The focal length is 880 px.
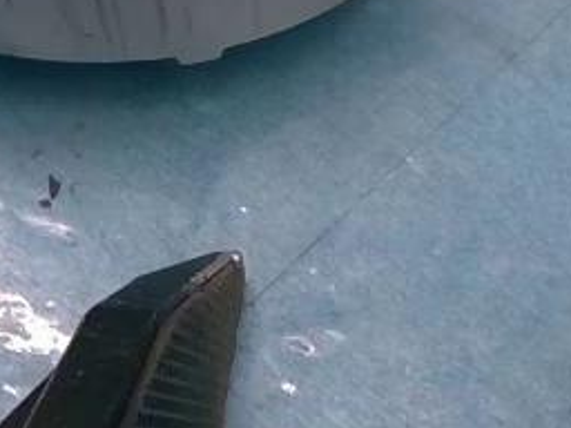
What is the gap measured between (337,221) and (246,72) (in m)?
0.029

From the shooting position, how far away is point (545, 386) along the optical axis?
0.100 metres

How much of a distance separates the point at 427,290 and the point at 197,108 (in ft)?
0.136

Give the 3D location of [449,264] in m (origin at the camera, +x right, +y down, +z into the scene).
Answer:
(0.021, 0.006, 0.109)

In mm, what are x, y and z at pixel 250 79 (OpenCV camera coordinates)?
(-5, -19, 127)

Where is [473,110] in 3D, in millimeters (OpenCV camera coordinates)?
(27, -15, 124)

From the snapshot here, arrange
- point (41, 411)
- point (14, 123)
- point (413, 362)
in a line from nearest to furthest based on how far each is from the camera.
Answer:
1. point (41, 411)
2. point (413, 362)
3. point (14, 123)

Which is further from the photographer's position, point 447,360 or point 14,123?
point 14,123

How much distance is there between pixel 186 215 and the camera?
0.374 feet

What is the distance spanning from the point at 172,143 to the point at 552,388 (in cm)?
5.8

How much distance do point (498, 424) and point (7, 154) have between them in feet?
0.233

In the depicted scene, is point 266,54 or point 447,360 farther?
point 266,54

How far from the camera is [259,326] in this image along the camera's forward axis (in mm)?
105

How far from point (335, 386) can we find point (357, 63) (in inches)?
2.00

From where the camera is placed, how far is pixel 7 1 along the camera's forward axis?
109mm

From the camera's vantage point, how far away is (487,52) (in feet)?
0.429

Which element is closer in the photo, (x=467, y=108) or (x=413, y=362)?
(x=413, y=362)

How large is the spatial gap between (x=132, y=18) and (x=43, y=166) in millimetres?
23

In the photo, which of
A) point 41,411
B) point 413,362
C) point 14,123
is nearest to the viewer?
point 41,411

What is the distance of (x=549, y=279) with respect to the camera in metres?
0.108

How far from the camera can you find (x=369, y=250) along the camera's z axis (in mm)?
111

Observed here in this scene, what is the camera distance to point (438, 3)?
0.449 ft

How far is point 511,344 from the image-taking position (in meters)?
0.103
